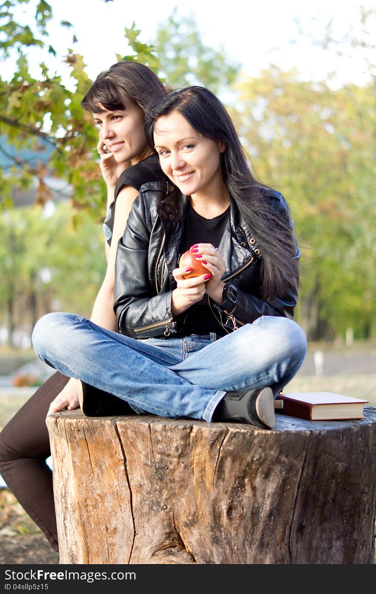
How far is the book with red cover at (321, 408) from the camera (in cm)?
266.2
